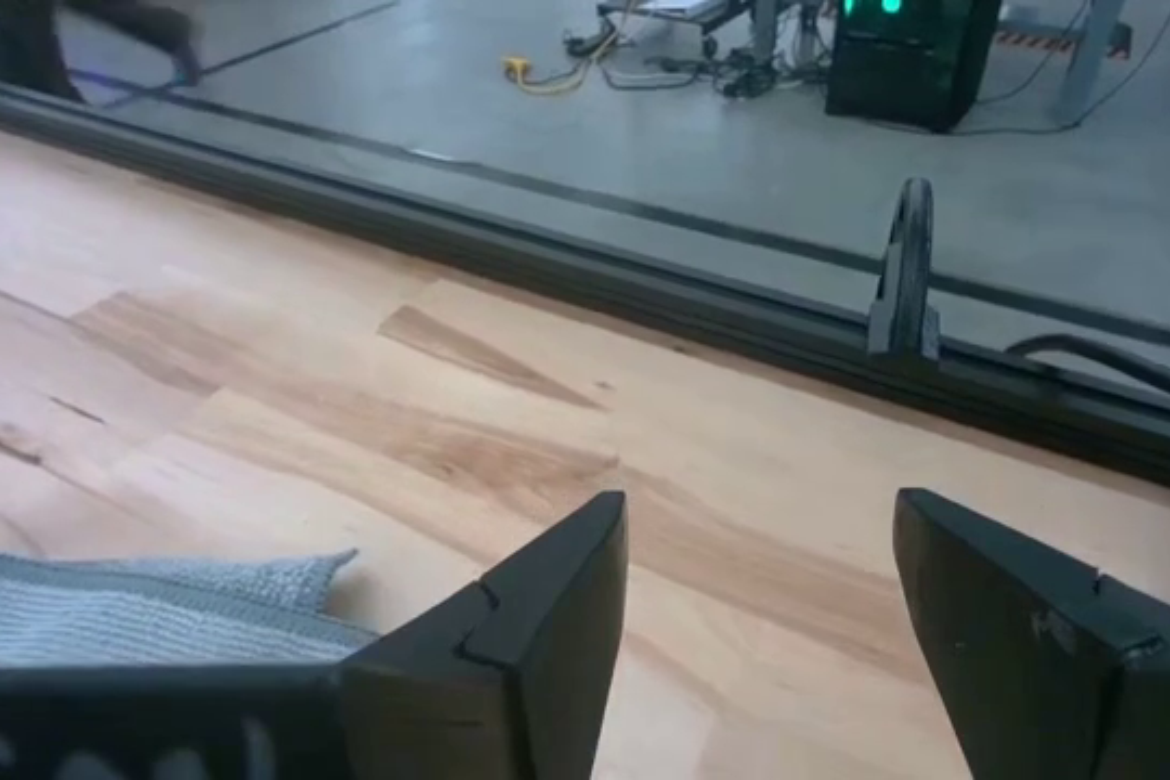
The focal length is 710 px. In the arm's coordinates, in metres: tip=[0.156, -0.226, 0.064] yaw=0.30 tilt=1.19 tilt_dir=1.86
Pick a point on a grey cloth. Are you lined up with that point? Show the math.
Grey cloth: at (87, 614)
Spot straight below the gripper: (726, 731)
Offset right in the picture ≈ -0.156 m
Offset up in the picture ≈ 0.020 m
Picture right, in the arm's axes = (cos(yaw), sin(yaw)) = (cos(0.30), sin(0.30)) = (0.955, 0.296)
Picture up, in the arm's axes = (-sin(yaw), cos(yaw)) = (-0.296, 0.955)
Move = offset right * picture right + offset up * picture up = -0.156 * (0.955, 0.296) + 0.020 * (-0.296, 0.955) = (-0.155, -0.027) m
New position = tip + move = (0.156, -0.226) + (-0.155, -0.027) = (0.001, -0.253) m
Distance to move = sqrt((-0.155)^2 + (-0.027)^2) = 0.157 m
Lined up (within 0.02 m)? 0.157 >= 0.02, so no
